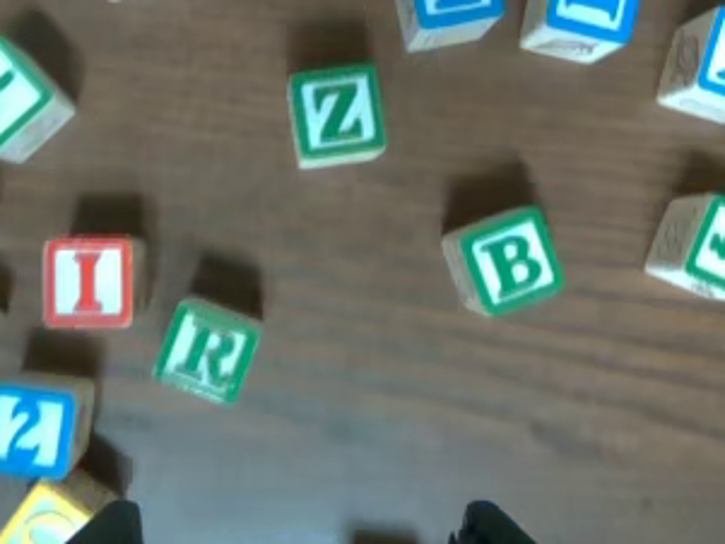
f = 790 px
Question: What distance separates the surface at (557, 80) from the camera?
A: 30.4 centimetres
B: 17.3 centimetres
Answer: A

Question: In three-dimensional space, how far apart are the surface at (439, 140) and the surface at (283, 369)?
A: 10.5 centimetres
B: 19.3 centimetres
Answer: A

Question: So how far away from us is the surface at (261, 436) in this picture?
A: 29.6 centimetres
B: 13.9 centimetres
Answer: A

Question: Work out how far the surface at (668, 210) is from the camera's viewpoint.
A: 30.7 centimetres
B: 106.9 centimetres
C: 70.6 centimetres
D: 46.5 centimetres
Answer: A

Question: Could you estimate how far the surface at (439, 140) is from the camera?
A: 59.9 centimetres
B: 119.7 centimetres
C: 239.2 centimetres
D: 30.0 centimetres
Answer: D

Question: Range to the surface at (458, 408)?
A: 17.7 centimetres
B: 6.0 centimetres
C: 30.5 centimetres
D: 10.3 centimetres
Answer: C

